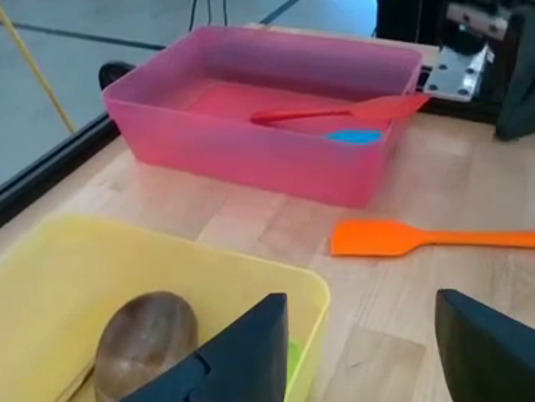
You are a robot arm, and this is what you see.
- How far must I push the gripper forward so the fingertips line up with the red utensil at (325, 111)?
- About 15.8 in.
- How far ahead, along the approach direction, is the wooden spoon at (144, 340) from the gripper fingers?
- About 5.1 in.
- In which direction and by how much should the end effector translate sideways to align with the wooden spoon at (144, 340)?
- Left by 4.2 in.
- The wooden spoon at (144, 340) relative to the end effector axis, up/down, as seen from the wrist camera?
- Down by 3.8 in.
